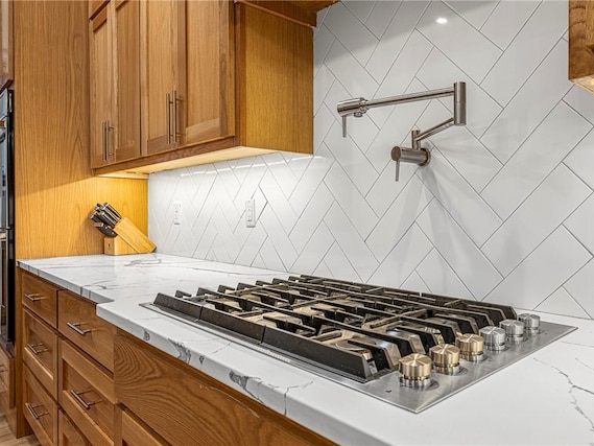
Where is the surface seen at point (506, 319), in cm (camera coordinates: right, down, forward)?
(46, 21, 99)

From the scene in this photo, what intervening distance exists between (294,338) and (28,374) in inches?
80.1

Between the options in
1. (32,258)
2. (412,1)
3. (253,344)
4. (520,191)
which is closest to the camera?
(253,344)

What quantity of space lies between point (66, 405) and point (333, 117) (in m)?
1.44

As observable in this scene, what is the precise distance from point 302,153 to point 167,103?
1.85ft

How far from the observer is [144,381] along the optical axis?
3.53 ft

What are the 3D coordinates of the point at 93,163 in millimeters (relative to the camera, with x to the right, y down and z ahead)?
(-1098, -321, 2485)

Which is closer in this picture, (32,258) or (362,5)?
(362,5)

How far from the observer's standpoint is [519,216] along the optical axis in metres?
1.12

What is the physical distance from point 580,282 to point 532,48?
1.83 feet

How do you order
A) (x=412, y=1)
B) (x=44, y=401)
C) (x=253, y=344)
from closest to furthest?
(x=253, y=344), (x=412, y=1), (x=44, y=401)

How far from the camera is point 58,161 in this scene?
2.44 meters

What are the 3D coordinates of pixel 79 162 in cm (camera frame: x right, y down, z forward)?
(-118, -33, 251)

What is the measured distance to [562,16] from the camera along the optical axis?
104 cm

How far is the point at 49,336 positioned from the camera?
6.22 feet

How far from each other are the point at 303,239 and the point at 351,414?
1157 millimetres

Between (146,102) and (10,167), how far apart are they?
3.05 feet

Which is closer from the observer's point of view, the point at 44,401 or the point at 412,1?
the point at 412,1

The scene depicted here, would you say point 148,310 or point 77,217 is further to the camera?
point 77,217

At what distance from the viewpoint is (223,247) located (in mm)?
2123

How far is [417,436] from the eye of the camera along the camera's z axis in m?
0.51

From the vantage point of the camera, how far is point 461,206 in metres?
1.23

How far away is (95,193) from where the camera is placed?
8.44 feet
